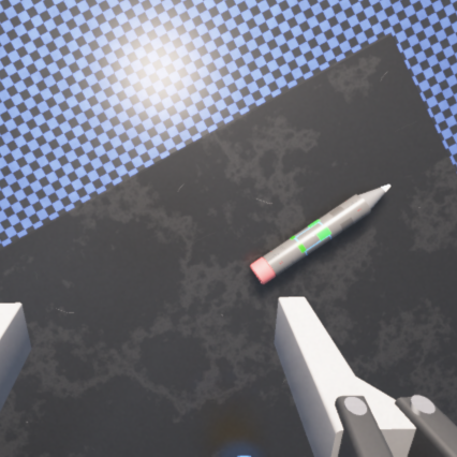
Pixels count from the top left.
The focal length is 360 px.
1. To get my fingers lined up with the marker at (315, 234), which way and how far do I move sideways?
Right by 12.1 centimeters
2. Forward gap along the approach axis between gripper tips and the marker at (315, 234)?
Roughly 15.4 centimeters
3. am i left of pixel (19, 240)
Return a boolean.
False
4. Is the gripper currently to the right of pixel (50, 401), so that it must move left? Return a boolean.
True
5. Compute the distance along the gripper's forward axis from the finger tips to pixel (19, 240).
Roughly 16.3 centimeters
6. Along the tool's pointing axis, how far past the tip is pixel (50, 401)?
Roughly 12.3 centimeters
